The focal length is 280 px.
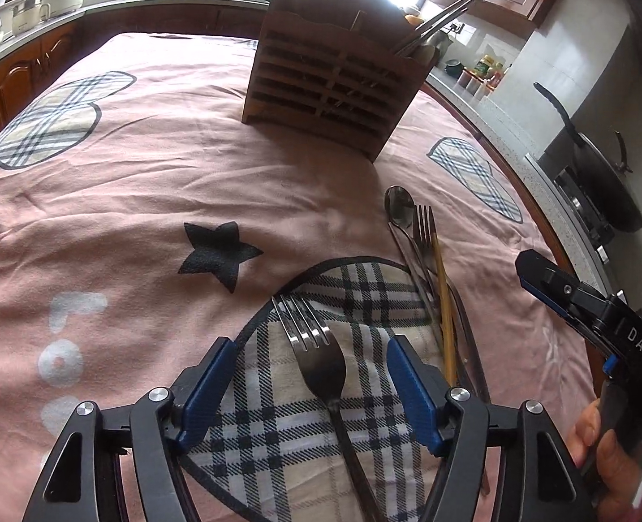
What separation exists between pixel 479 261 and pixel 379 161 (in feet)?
0.470

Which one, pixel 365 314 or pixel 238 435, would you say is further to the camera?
pixel 365 314

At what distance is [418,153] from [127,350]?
367 millimetres

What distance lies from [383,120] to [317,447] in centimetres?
26.0

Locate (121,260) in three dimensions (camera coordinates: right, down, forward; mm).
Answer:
(-105, -1, 119)

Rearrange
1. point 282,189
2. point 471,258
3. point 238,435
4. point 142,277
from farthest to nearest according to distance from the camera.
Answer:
point 471,258 > point 282,189 > point 142,277 > point 238,435

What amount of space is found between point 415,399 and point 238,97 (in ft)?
1.028

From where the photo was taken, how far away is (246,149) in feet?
0.677

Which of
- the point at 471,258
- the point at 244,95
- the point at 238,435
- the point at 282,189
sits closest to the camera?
the point at 238,435

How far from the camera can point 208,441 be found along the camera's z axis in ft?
0.307

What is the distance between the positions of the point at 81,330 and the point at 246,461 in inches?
3.95

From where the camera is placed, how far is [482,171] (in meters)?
0.387

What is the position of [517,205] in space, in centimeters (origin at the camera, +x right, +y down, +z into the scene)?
(33.9, -9.7, 38.3)

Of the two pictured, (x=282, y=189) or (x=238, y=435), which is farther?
(x=282, y=189)

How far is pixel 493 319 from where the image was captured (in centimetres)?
20.5

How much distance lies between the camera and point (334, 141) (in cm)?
25.6

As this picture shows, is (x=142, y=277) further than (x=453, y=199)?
No

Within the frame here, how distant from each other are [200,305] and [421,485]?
0.158 metres

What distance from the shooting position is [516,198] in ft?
1.334

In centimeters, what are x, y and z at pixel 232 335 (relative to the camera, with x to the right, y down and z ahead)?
(-4.3, 3.6, 12.6)

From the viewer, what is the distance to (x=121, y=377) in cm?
9.2

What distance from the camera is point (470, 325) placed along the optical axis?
0.608 feet

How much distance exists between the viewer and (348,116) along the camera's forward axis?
0.761 ft
